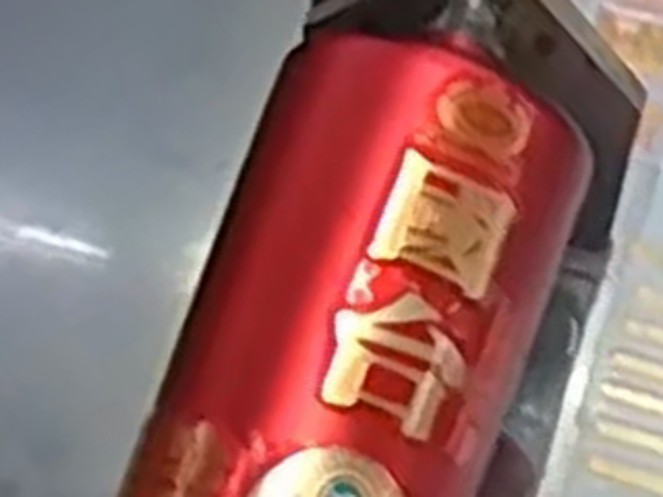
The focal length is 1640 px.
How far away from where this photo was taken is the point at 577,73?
0.46 m

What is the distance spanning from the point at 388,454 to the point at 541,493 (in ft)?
0.39

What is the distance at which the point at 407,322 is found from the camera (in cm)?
37.7

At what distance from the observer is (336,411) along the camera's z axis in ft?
1.22

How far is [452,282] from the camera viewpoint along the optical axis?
384 millimetres

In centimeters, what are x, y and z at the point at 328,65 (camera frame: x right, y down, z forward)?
(-0.1, -4.5, 40.6)

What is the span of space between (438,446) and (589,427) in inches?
5.05

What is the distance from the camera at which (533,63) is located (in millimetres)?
451

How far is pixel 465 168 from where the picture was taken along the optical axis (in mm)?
388

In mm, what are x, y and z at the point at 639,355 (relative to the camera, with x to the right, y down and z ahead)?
(96, 33, 516)

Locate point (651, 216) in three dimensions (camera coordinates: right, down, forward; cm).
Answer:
(10.7, -1.1, 55.1)

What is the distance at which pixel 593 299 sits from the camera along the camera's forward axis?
20.70 inches

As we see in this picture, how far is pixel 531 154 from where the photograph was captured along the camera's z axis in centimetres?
39.4

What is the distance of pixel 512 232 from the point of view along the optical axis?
0.39m

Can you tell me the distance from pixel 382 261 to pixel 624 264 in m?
0.18
